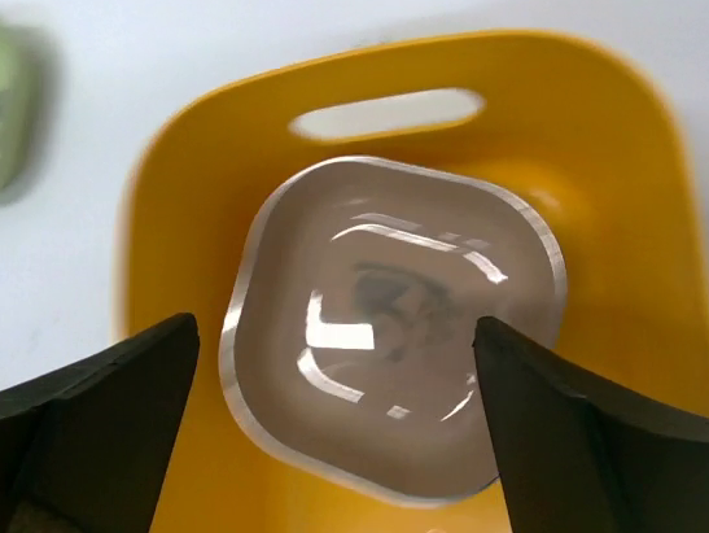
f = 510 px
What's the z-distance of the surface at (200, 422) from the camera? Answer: Roughly 243 millimeters.
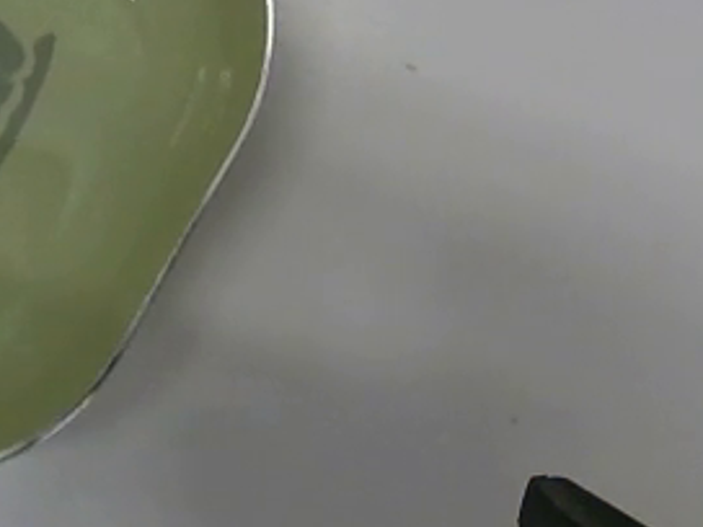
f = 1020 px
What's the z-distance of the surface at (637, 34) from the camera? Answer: Roughly 248 millimeters.
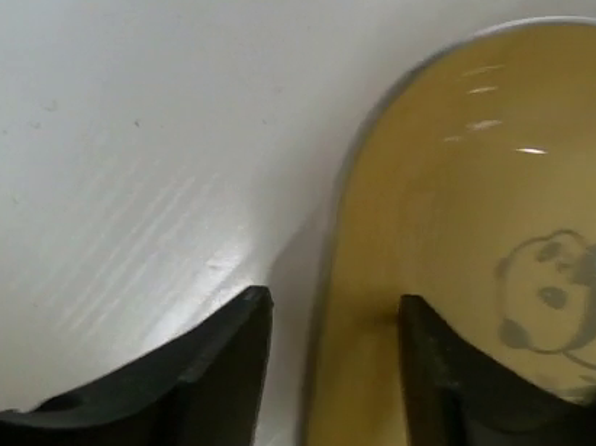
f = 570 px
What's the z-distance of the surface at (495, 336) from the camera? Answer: Roughly 148 millimeters.
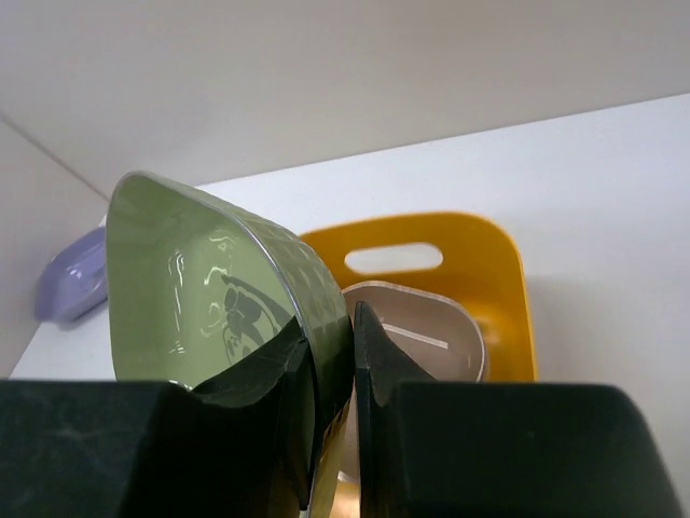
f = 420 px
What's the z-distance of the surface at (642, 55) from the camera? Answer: Roughly 383 millimeters.
